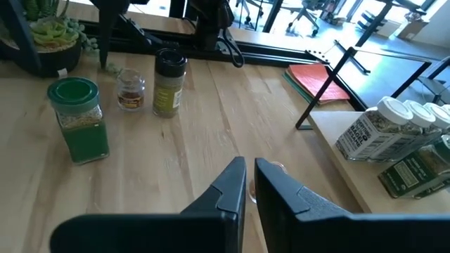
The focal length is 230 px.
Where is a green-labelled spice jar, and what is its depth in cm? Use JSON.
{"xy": [171, 62], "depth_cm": 31.9}
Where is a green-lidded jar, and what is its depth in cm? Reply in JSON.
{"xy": [72, 92], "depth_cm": 23.4}
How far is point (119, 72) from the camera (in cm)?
41.8
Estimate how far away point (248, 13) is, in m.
2.801
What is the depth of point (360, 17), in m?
3.573
